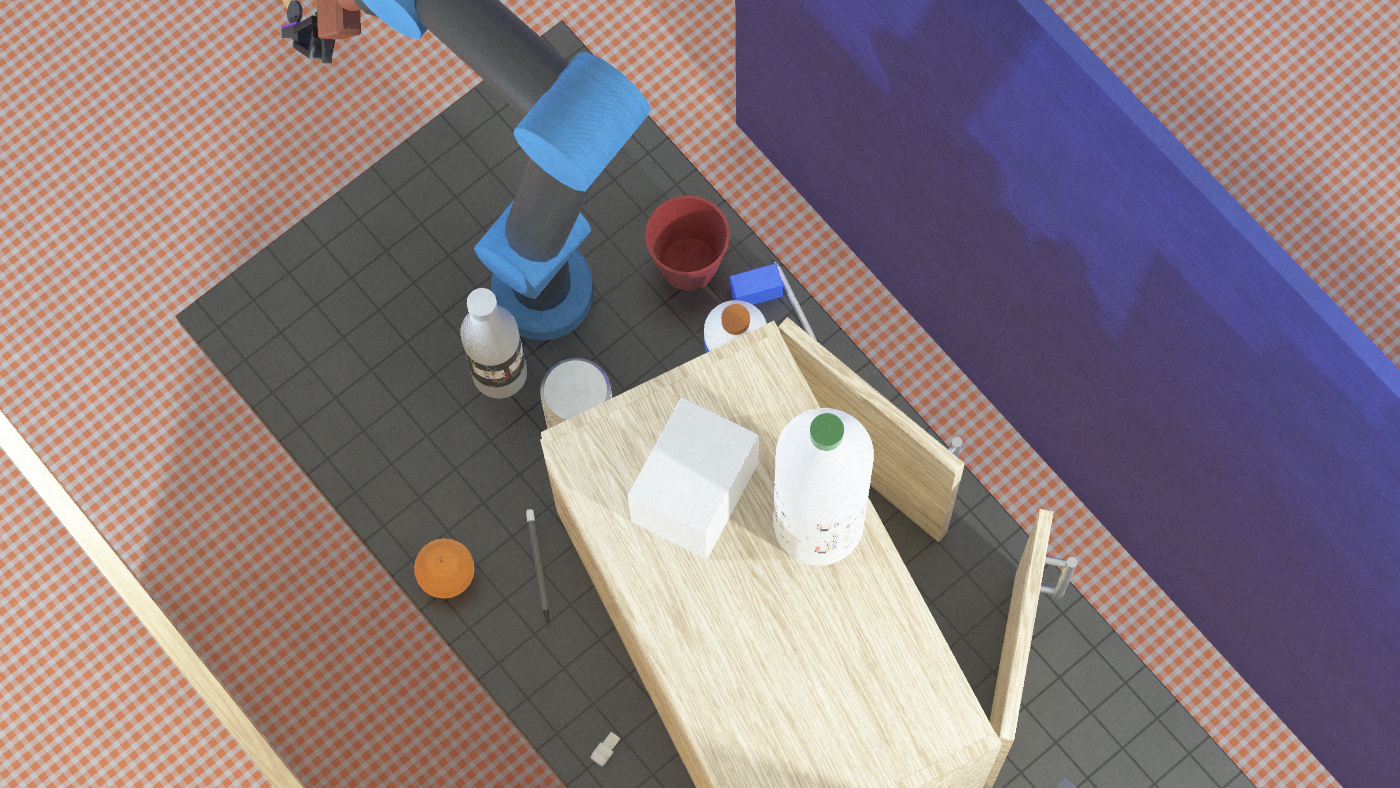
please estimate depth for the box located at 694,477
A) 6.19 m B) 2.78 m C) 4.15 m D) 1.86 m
B
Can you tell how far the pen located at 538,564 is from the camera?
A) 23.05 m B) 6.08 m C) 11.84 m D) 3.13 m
D
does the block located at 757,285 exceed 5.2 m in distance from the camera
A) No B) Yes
A
